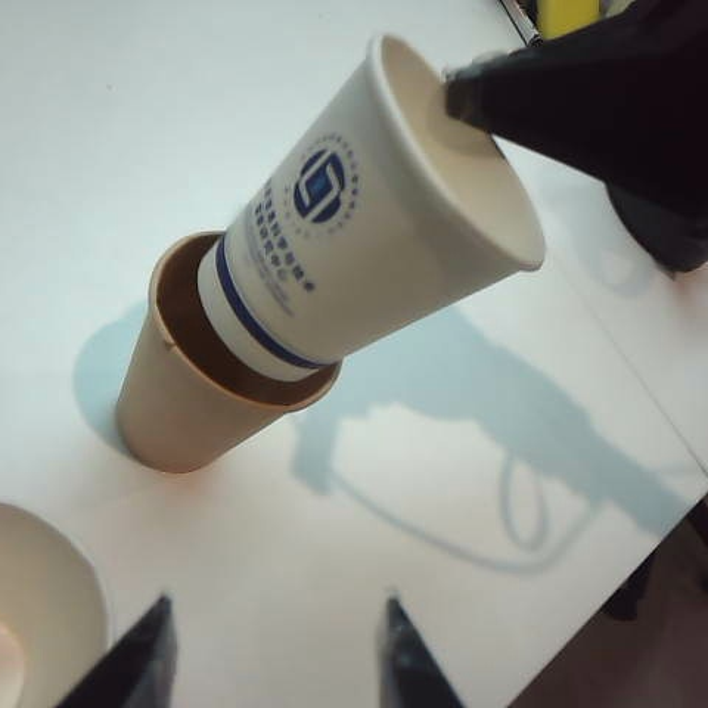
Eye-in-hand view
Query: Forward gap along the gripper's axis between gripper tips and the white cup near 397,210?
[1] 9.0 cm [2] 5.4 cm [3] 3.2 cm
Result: [1]
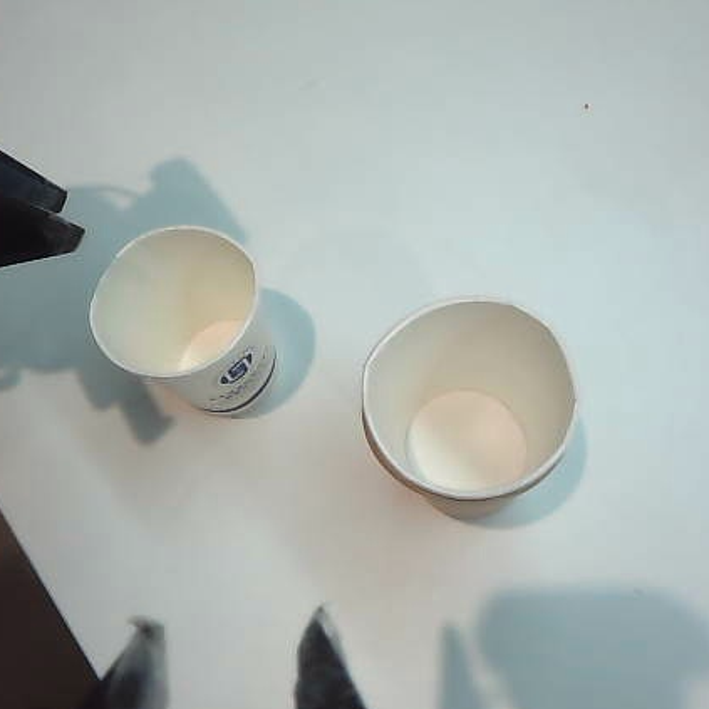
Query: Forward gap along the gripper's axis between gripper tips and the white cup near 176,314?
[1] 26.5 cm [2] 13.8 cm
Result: [1]
